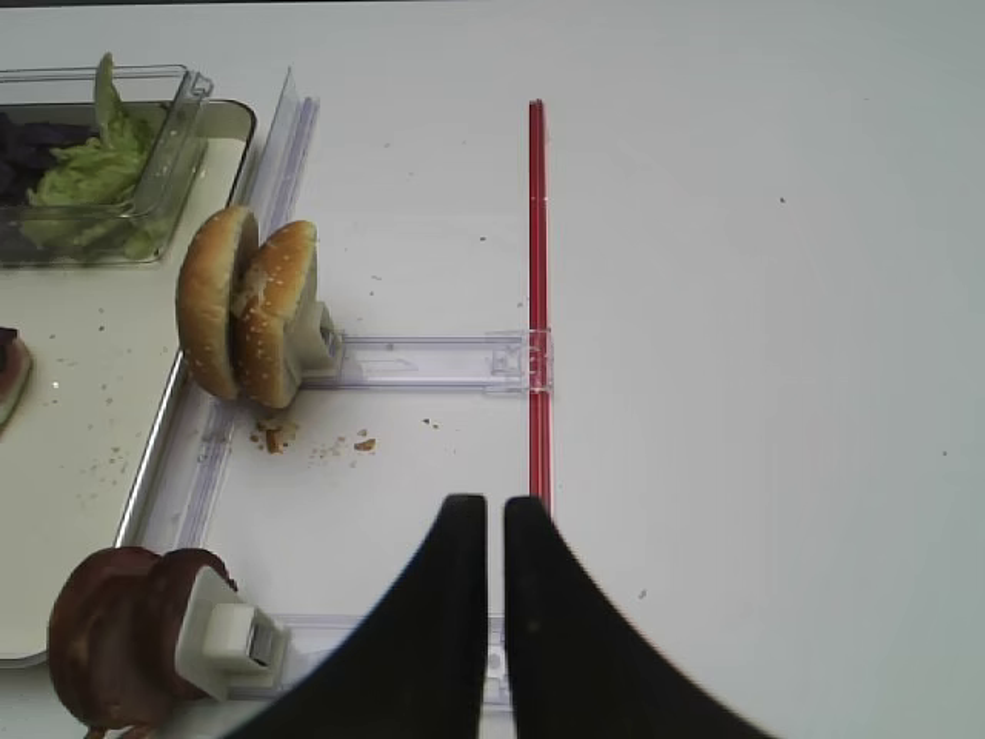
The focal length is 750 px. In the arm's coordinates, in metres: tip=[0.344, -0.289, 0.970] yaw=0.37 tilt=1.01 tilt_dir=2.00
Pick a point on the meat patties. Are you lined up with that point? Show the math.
Meat patties: at (106, 631)
Going straight down, the gripper lands at: (534, 730)
Offset right in the picture: about -0.143 m
Offset up in the picture: about 0.020 m
Picture right, in the arm's axes = (cos(yaw), sin(yaw)) = (cos(0.37), sin(0.37)) = (0.932, 0.362)
Picture up, in the arm's axes = (-sin(yaw), cos(yaw)) = (-0.362, 0.932)
Move = offset right * picture right + offset up * picture up = -0.143 * (0.932, 0.362) + 0.020 * (-0.362, 0.932) = (-0.141, -0.033) m
Target = tip + move = (0.344, -0.289) + (-0.141, -0.033) = (0.203, -0.322) m
Distance to move = sqrt((-0.141)^2 + (-0.033)^2) = 0.145 m
Lined up (within 0.02 m)? 0.145 >= 0.02, so no
